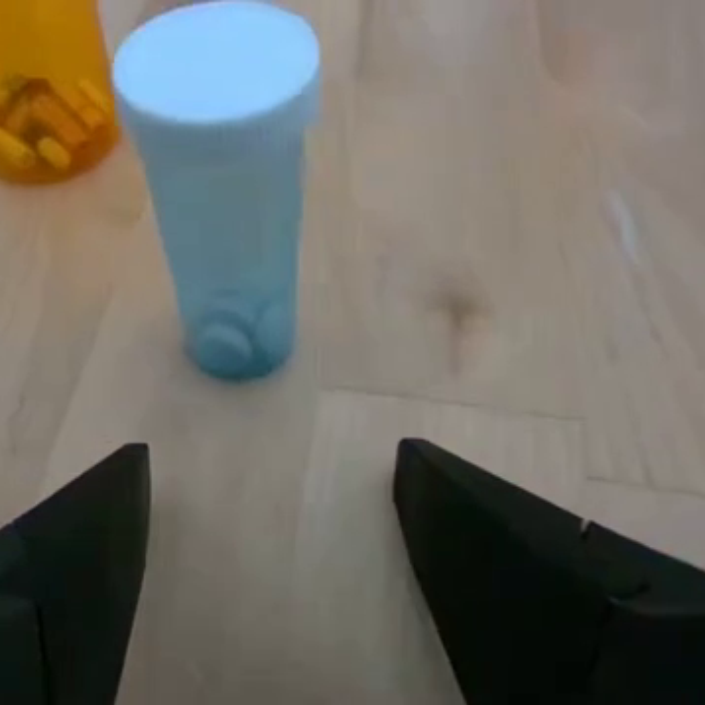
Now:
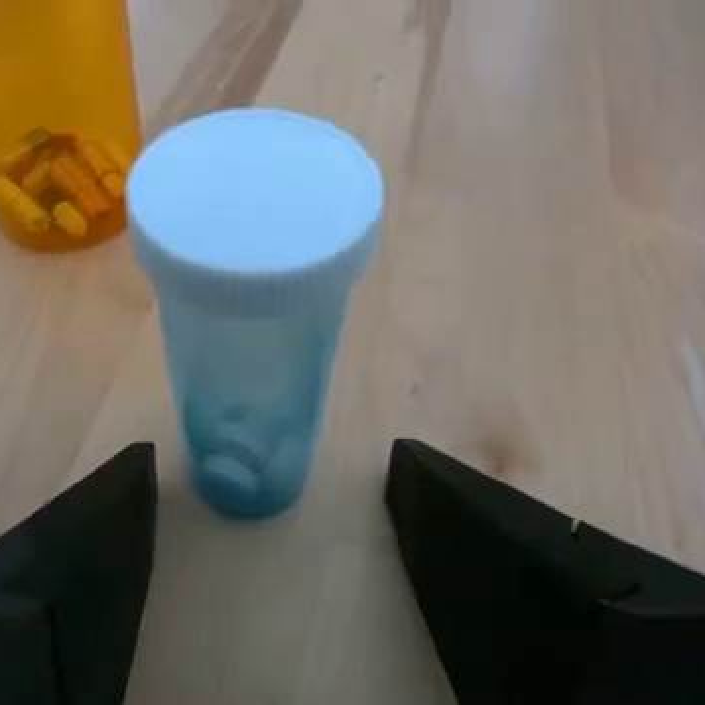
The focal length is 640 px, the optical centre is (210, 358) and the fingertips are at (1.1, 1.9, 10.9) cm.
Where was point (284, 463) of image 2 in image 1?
[272, 324]
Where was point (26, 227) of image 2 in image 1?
[14, 164]
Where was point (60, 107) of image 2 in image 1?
[33, 51]
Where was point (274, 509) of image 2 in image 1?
[267, 368]
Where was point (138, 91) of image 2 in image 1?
[104, 31]
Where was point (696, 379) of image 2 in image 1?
[624, 223]
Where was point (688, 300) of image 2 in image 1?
[617, 164]
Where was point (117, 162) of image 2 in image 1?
[91, 97]
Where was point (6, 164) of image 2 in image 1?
out of view
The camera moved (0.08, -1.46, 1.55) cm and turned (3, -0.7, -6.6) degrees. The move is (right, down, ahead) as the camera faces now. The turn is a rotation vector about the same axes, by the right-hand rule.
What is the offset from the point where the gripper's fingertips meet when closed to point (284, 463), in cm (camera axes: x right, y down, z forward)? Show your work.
Same point in image 1: (272, 324)
Lens distortion: small
With the camera's turn undone = (272, 324) rotated by (-3, 0.7, 6.6) degrees = (281, 365)
Shift in y = 365 - 463 = -98 px
Pixels from centre = 365 - 358 = 7 px
Depth = (focal length * move down - pixels from centre * move ahead) / shift = (640 * (-1.46) - 7 * 1.55) / (-98) = (-934.4 - 10.85) / (-98) = -945.25 / (-98) = 9.6 cm
Right of the camera = (x - centre x) * depth / focal length = (284 - 210) * 9.6 / 640 = 1.1 cm
Down from the camera = (y - centre y) * depth / focal length = (463 - 358) * 9.6 / 640 = 1.6 cm
From the fingertips = (right, down, depth) - fingertips = (1.1, 1.6, 9.6) - (1.1, 1.9, 10.9) = (0.0, -0.3, -1.3) cm
Between the fingers? yes
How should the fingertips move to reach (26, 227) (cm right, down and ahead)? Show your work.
Same point in image 1: (14, 164)
Lens distortion: small
With the camera's turn undone = (14, 164) rotated by (-3, 0.7, 6.6) degrees = (47, 180)
Shift in y = 180 - 227 = -47 px
Pixels from centre = 180 - 358 = -178 px
Depth = (focal length * move down - pixels from centre * move ahead) / shift = (640 * (-1.46) - (-178) * 1.55) / (-47) = (-934.4 - (-275.9)) / (-47) = -658.5 / (-47) = 14.0 cm
Right of the camera = (x - centre x) * depth / focal length = (26 - 210) * 14.0 / 640 = -4.0 cm
Down from the camera = (y - centre y) * depth / focal length = (227 - 358) * 14.0 / 640 = -2.9 cm
From the fingertips = (right, down, depth) - fingertips = (-4.0, -2.9, 14.0) - (1.1, 1.9, 10.9) = (-5.1, -4.8, 3.1) cm
Between the fingers? no
